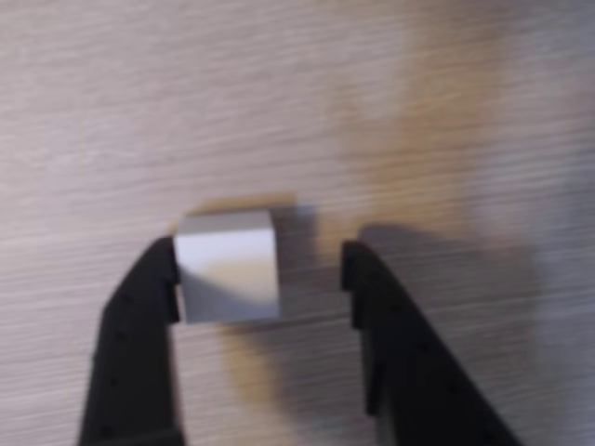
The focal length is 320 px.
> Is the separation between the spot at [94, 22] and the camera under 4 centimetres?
no
